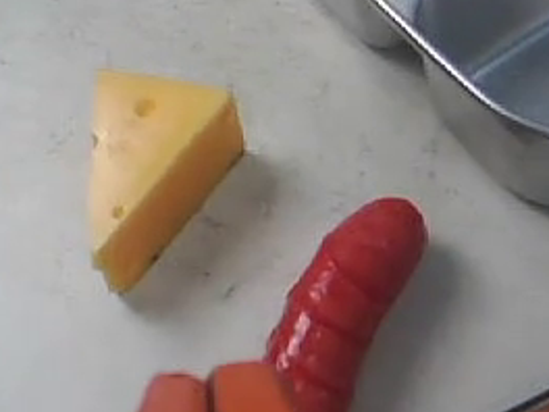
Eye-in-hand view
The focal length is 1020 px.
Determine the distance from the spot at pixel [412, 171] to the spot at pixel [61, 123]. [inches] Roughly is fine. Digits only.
5
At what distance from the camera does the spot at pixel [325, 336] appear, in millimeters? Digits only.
295
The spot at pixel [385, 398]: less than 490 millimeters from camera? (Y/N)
Y
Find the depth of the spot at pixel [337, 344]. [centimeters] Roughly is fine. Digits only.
30
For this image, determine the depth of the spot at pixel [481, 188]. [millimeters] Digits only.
340
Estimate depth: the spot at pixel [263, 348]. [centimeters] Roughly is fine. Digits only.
33
